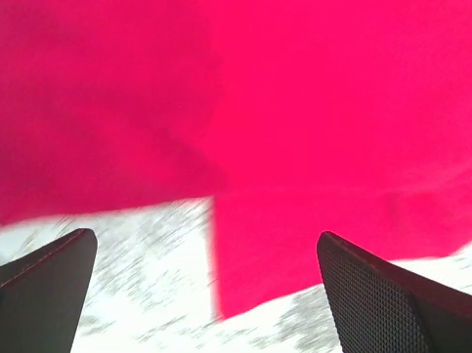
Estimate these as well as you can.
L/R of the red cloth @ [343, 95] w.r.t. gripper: right
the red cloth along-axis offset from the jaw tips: 0.087 metres
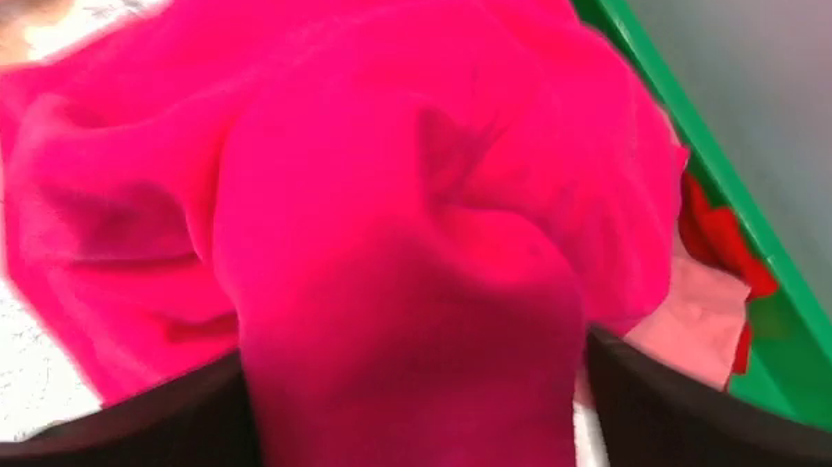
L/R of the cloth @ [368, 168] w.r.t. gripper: left
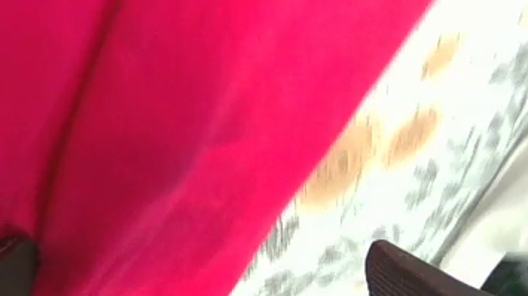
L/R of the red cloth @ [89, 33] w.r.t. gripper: left
